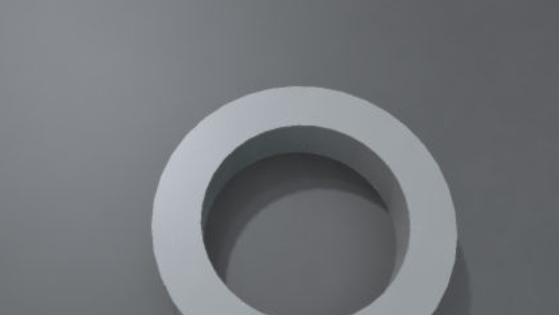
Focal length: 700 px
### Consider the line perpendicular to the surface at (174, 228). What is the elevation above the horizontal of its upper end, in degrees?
90

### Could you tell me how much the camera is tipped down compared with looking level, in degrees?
65

